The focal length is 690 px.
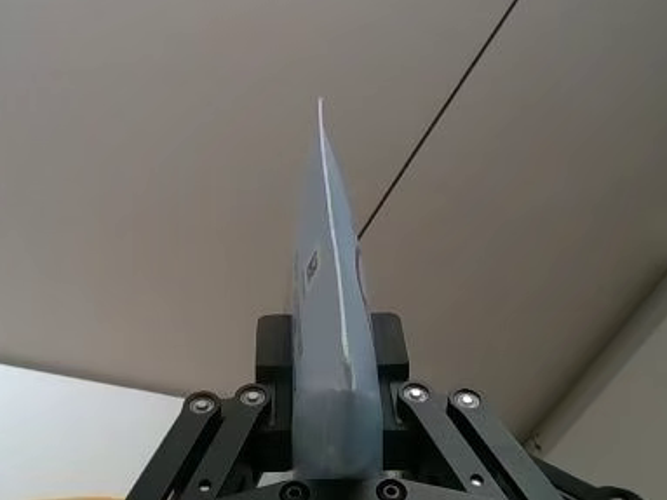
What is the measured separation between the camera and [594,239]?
2.486 feet

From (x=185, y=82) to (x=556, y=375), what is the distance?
615 millimetres

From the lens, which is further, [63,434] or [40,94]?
[63,434]

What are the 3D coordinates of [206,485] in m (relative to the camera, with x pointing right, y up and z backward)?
(-0.024, -0.044, -0.128)

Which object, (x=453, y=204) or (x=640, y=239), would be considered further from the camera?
(x=640, y=239)

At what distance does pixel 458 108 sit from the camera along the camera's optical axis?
1.979ft

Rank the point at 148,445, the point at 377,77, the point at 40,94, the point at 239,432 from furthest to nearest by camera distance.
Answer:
1. the point at 148,445
2. the point at 377,77
3. the point at 40,94
4. the point at 239,432

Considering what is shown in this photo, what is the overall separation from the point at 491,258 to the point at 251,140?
299 mm

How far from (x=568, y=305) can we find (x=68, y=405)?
0.557 m

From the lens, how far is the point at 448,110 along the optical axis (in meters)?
0.602

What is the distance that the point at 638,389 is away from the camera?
0.837m

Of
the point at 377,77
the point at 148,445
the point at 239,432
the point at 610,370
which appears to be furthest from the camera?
the point at 610,370

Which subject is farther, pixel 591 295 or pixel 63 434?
pixel 591 295

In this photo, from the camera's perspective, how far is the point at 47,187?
1.755 feet

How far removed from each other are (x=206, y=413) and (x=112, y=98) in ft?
1.379

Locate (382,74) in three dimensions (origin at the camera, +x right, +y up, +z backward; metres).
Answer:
(0.040, 0.144, -0.563)

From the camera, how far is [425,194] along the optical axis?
64.9cm

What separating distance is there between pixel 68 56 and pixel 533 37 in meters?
0.374

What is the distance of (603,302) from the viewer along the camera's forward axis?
828 millimetres

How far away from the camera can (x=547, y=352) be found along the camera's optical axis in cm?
85.6

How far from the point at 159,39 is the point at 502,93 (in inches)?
11.70

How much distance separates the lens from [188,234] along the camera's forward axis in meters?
0.604

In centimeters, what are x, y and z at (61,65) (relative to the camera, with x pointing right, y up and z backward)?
(-19.6, 13.3, -48.5)
